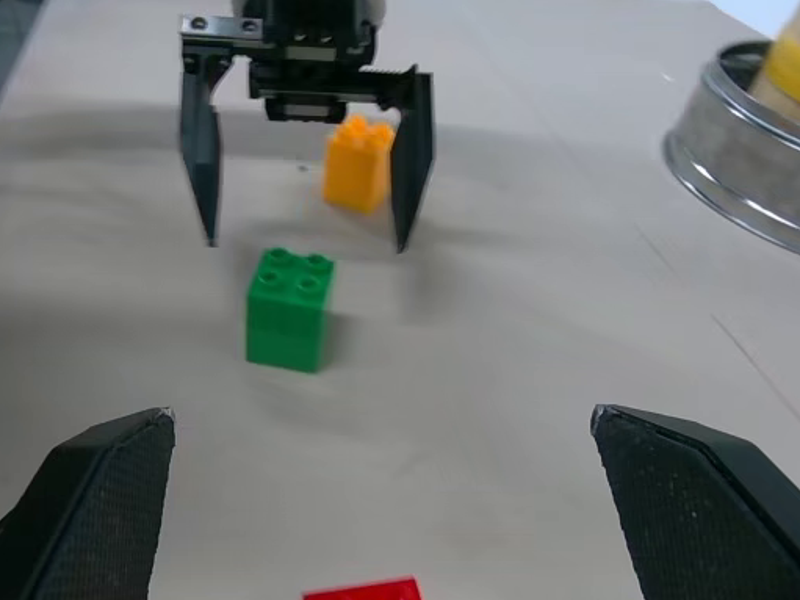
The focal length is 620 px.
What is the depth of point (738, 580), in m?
0.068
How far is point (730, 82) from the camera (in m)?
0.375
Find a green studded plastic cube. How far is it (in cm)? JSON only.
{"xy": [290, 289], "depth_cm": 23.4}
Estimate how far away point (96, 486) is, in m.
0.071
